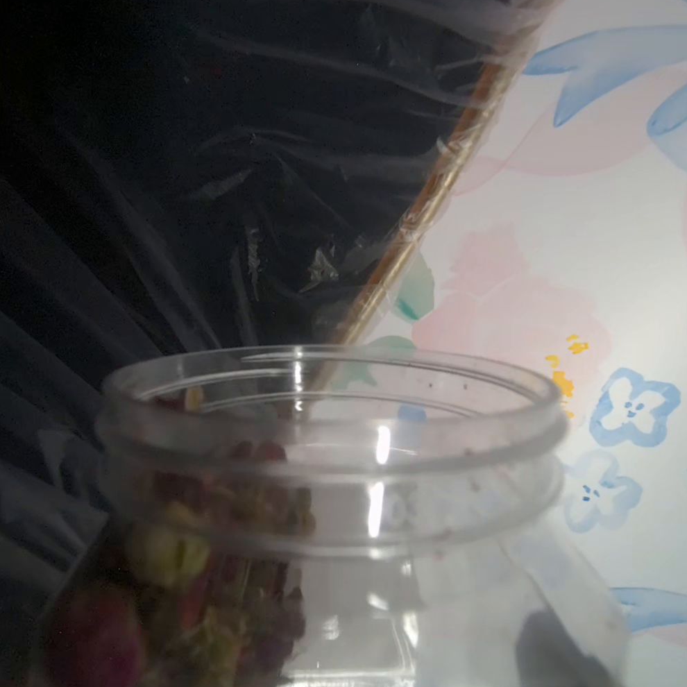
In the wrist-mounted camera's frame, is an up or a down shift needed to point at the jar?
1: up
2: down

1

